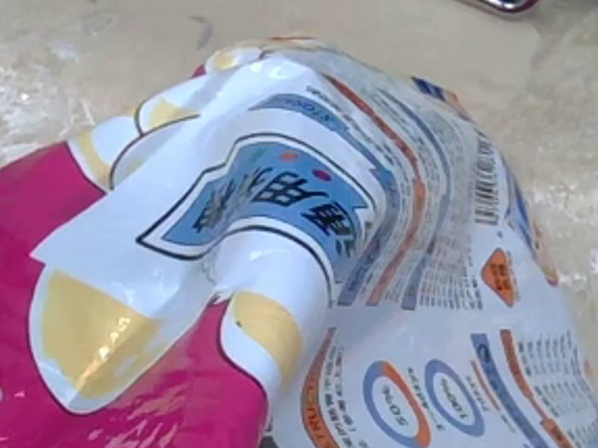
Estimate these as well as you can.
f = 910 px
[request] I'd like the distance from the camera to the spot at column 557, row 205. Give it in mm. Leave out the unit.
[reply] 457
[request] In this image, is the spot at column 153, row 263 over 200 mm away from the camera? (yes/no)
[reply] No
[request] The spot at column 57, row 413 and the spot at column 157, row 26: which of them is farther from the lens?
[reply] spot at column 157, row 26
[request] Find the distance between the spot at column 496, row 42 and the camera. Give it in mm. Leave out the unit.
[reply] 484
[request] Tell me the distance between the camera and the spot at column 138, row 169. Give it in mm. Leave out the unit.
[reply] 173
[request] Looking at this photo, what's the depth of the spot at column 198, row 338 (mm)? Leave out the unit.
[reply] 139
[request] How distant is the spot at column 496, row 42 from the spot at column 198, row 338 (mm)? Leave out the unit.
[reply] 380
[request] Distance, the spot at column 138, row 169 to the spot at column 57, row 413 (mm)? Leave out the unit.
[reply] 50
